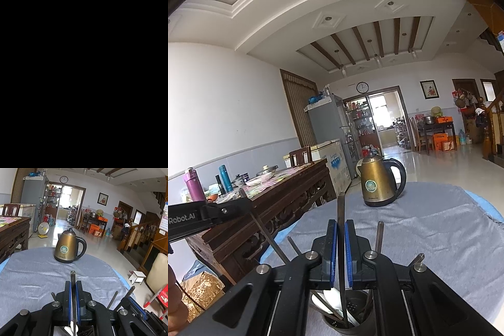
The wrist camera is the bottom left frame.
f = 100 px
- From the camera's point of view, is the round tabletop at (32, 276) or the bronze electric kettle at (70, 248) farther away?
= bronze electric kettle
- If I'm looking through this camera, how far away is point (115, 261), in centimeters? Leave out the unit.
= 253.2
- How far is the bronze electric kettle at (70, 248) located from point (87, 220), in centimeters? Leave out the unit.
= 374.3
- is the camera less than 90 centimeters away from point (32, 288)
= yes
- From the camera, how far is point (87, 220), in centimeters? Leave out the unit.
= 417.7
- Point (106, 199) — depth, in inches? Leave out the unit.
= 177.1
